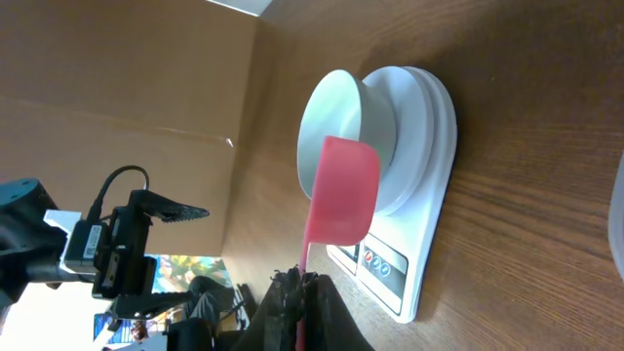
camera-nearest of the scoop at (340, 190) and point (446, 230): scoop at (340, 190)
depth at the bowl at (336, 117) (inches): 13.3
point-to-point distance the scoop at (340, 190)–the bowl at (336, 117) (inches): 9.3
